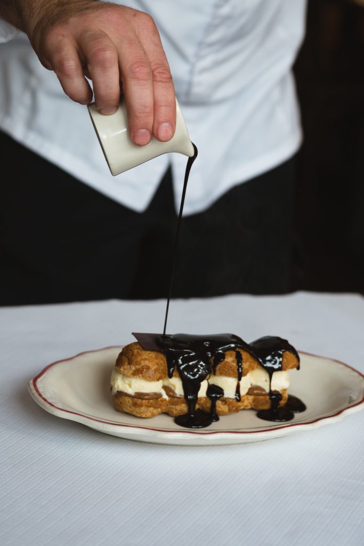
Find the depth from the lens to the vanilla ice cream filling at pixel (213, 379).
806 mm
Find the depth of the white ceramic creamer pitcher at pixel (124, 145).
775 mm
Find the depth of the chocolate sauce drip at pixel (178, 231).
825 mm
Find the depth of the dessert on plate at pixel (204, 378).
788 mm
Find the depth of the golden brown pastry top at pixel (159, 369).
785 mm
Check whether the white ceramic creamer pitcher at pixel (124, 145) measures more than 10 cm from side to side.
No
